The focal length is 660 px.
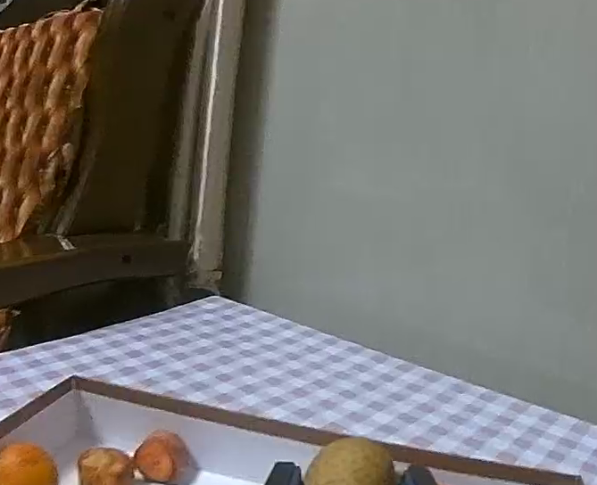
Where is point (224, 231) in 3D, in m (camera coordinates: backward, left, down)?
(-0.853, 0.095, -0.015)

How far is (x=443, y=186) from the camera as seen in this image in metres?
0.653

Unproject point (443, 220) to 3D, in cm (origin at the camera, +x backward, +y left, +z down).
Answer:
(-65.5, -14.3, -2.3)

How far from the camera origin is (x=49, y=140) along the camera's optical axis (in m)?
0.741

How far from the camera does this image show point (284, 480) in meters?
0.124

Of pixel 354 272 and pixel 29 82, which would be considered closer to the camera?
pixel 354 272

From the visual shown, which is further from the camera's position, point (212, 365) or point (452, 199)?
point (452, 199)

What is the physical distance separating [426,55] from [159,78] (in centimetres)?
31.5

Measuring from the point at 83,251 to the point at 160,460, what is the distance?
1.168 ft

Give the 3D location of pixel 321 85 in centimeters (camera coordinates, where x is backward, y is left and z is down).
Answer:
(-74.6, -2.4, -18.0)

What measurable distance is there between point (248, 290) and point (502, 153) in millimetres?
373

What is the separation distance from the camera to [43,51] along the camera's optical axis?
80.0 centimetres

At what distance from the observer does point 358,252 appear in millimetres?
724

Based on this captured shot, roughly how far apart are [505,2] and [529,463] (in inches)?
16.72

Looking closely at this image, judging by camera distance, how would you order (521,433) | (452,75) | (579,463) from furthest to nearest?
(452,75) > (521,433) > (579,463)

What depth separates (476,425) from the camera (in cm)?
50.4

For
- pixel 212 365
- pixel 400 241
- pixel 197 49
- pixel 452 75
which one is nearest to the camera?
pixel 212 365

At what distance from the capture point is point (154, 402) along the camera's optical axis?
40.1 cm

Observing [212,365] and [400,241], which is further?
[400,241]

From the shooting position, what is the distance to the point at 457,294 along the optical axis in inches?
25.54

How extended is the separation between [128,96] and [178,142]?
0.294 feet

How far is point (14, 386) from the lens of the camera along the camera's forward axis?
48.9cm

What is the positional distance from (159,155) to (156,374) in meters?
0.333
